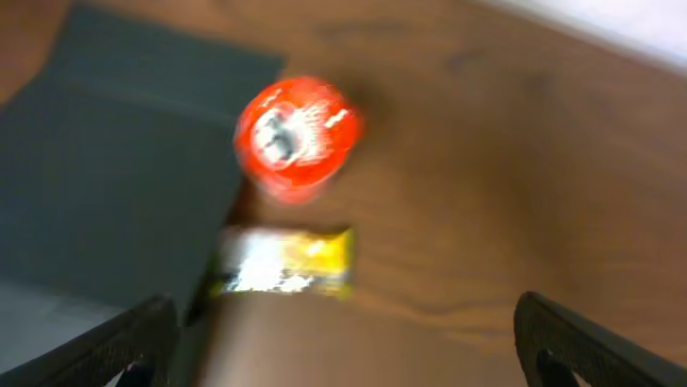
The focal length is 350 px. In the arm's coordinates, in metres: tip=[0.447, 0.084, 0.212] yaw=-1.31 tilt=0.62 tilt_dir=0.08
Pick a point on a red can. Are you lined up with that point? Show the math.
Red can: pixel (296, 138)
Where the gripper would land if it went straight down: (311, 277)
Gap right in the image ≈ -0.014 m
Gap up in the image ≈ 0.093 m
Image right, in the arm's axes = (cos(yaw), sin(yaw)) = (cos(-1.31), sin(-1.31)) = (0.258, -0.966)
Image up, in the arm's axes = (-sin(yaw), cos(yaw)) = (0.966, 0.258)
Move = gap right * image right + gap up * image up = -0.014 * (0.258, -0.966) + 0.093 * (0.966, 0.258) = (0.086, 0.038) m
Target = tip + move = (0.447, 0.084) + (0.086, 0.038) = (0.533, 0.122) m
Length of the move = sqrt(0.086^2 + 0.038^2) = 0.094 m
Lined up (within 0.02 m)? 0.094 >= 0.02, so no
